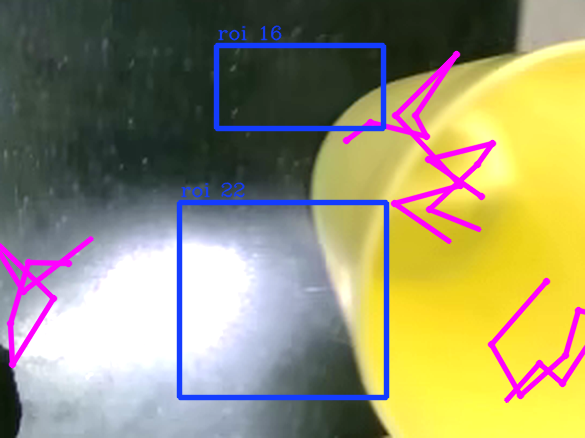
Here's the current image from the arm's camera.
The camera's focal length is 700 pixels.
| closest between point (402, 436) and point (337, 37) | point (402, 436) |
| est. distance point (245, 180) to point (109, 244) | 1.5 inches |
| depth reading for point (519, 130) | 6.7 inches |
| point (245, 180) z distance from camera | 7.0 inches |
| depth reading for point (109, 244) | 6.9 inches |
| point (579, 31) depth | 7.4 inches |
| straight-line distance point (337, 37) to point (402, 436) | 4.1 inches |
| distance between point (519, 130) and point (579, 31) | 1.6 inches |
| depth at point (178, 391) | 7.4 inches |
